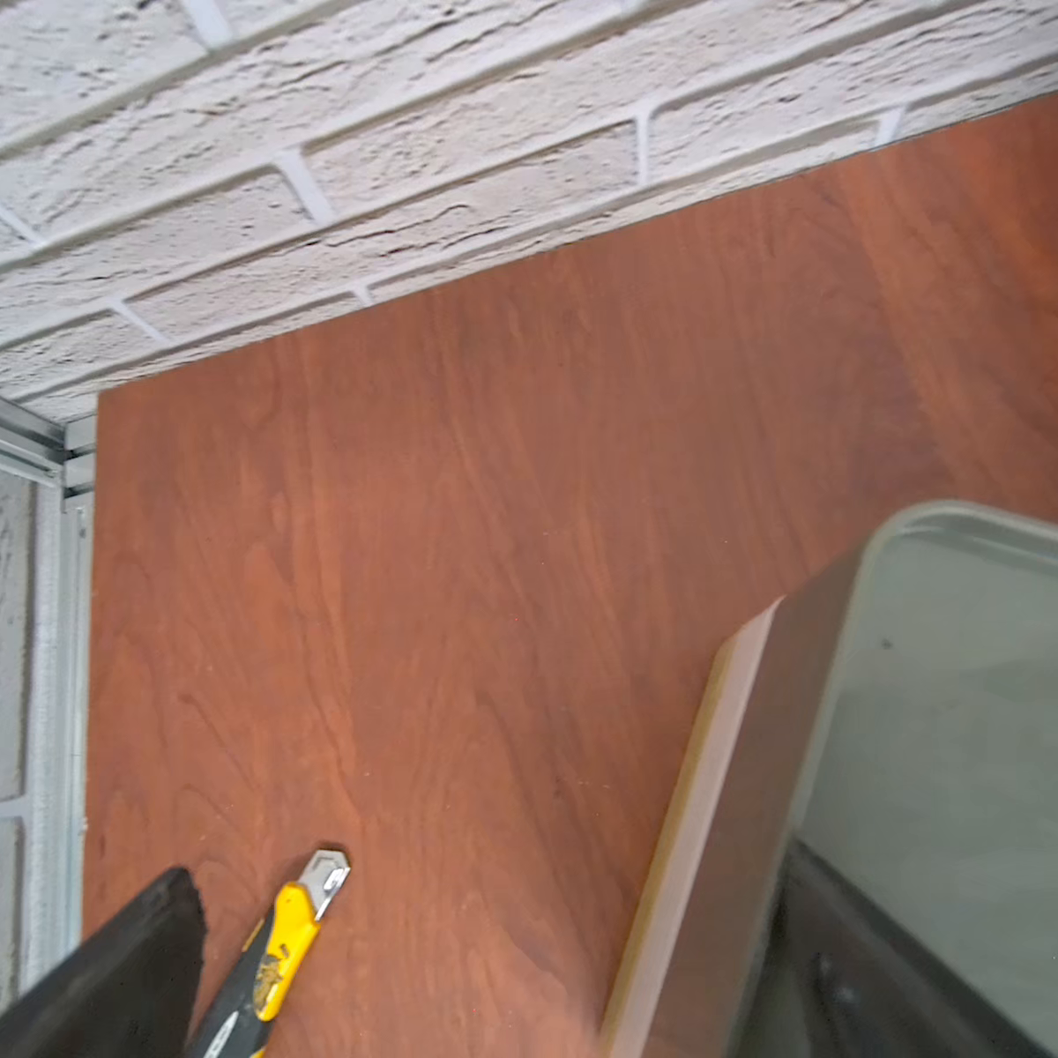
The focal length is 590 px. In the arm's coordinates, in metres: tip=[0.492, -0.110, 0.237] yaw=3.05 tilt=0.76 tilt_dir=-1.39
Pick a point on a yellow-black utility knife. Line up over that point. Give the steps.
Yellow-black utility knife: at (257, 997)
Going straight down, the gripper lands at: (604, 765)
Offset right in the image ≈ -0.182 m
Offset up in the image ≈ -0.110 m
Image right, in the arm's axes = (cos(yaw), sin(yaw)) = (cos(3.05), sin(3.05)) = (-0.996, 0.091)
Image up, in the arm's axes = (-sin(yaw), cos(yaw)) = (-0.091, -0.996)
Move = offset right × image right + offset up × image up = -0.182 × (-0.996, 0.091) + (-0.110) × (-0.091, -0.996) = (0.191, 0.093) m
New position = tip + move = (0.492, -0.110) + (0.191, 0.093) = (0.683, -0.017) m
Distance to move = √(0.191² + 0.093²) = 0.212 m
Lined up before moving (within 0.02 m)? 0.212 ≥ 0.02, so no
